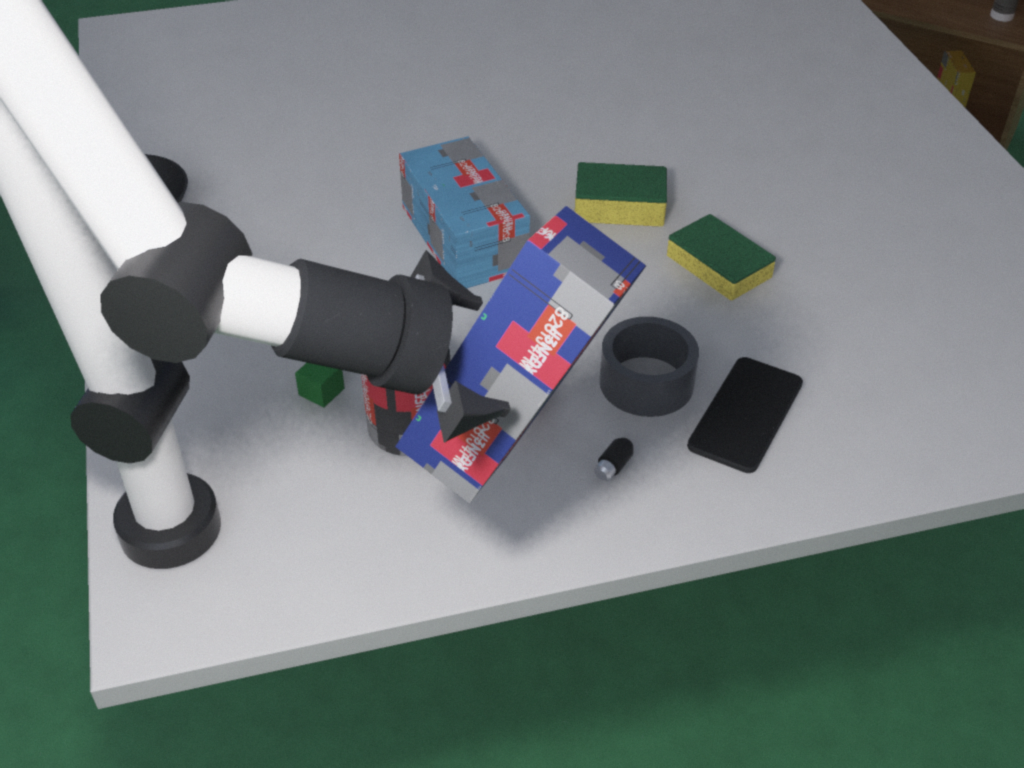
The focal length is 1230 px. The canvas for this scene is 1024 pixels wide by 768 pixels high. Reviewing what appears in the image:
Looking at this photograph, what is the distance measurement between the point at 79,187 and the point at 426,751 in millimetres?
1152

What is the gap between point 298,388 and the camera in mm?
1230

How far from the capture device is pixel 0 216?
8.377 feet

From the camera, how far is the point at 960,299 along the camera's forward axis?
135.0 centimetres

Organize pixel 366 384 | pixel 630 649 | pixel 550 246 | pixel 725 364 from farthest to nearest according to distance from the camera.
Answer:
1. pixel 630 649
2. pixel 725 364
3. pixel 366 384
4. pixel 550 246

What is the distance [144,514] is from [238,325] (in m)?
0.357

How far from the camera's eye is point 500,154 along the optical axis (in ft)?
5.075

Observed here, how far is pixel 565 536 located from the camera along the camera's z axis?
3.648ft

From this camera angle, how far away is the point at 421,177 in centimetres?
137.6

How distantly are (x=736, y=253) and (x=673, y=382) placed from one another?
9.33 inches

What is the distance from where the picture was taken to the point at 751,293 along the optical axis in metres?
1.356

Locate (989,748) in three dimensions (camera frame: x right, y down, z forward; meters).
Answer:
(0.659, 0.503, 1.695)

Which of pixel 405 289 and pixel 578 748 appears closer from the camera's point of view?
pixel 405 289

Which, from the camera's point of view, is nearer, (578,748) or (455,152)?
(455,152)

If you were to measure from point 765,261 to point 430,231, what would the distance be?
0.374m

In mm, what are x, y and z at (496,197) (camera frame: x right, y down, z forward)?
(-17, -205, 1349)

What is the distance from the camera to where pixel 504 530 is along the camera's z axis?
111.7cm

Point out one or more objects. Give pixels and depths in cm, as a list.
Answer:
- block [319,383]: 120.4 cm
- phone [745,415]: 121.0 cm
